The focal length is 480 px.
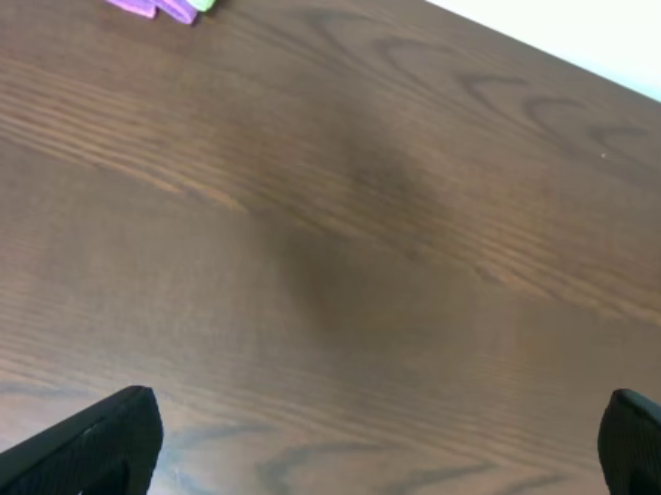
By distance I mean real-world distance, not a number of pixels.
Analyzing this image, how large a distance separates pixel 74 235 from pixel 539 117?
0.534m

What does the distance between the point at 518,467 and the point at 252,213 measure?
1.161 feet

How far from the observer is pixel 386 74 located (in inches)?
21.78

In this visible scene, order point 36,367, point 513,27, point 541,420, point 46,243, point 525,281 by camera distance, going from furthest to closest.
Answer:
point 513,27
point 525,281
point 541,420
point 46,243
point 36,367

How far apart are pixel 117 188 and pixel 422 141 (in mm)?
314

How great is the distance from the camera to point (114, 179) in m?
0.445

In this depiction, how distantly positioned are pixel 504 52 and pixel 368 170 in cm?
27.8

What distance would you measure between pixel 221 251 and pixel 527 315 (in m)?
0.322

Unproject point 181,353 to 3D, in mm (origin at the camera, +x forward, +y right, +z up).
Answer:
(414, -123, -89)

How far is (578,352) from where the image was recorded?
502mm

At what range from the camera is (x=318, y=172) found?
0.495 metres

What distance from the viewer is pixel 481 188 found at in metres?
0.536

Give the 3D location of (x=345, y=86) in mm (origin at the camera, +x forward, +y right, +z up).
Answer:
(534, 17, 180)

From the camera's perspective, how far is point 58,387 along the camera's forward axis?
1.270 ft

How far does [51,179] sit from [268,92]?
0.217 metres

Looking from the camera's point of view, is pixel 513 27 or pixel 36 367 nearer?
pixel 36 367

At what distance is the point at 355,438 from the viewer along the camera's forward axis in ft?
1.391

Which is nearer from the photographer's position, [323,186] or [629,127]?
[323,186]

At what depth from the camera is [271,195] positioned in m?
0.475

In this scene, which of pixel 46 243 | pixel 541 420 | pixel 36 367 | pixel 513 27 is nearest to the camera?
pixel 36 367

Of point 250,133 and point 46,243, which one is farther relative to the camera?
point 250,133

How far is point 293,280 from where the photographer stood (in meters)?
0.454

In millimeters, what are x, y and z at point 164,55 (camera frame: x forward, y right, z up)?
(494, -164, 192)
